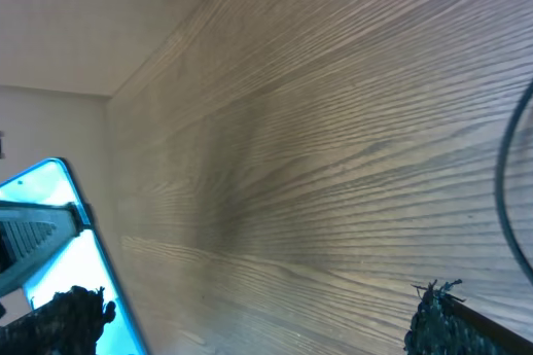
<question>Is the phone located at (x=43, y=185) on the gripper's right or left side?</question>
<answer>left</answer>
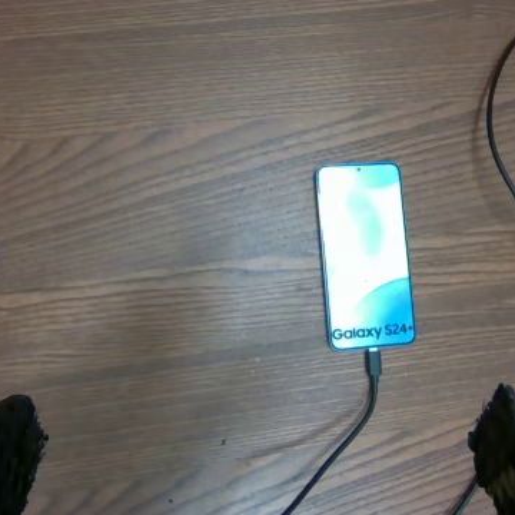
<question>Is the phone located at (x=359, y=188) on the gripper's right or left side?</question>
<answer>right</answer>
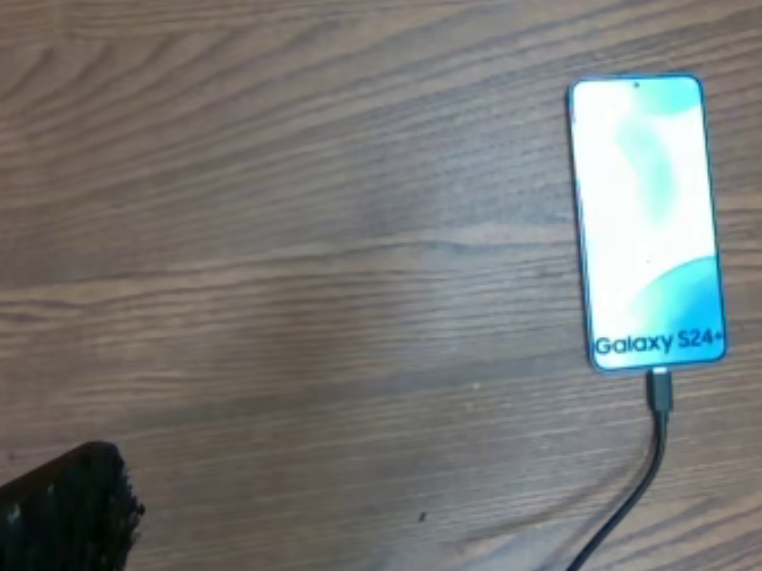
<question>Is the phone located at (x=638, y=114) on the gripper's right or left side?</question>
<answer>right</answer>
